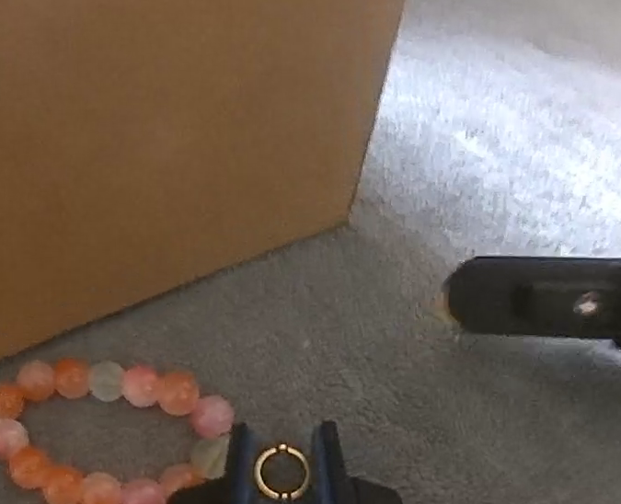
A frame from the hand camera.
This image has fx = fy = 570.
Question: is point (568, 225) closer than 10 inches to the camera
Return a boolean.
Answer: True

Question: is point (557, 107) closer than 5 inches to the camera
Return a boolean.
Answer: False

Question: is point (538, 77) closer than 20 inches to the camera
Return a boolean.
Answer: True

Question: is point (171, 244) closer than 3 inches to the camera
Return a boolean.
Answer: False

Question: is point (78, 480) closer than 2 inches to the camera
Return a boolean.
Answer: False

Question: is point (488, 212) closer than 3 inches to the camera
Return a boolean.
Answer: False

